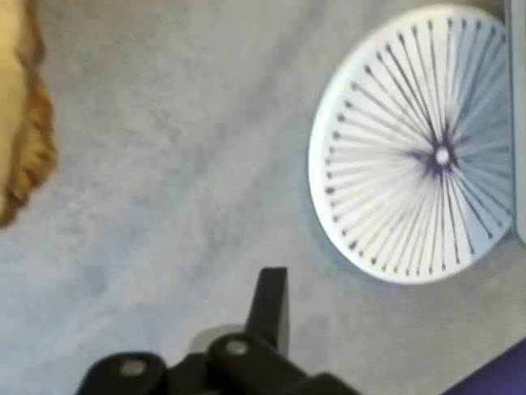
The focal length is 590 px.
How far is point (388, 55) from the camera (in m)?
0.199
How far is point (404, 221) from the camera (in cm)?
22.5
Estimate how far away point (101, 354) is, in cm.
20.0
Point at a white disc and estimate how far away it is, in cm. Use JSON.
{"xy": [411, 164], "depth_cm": 21.8}
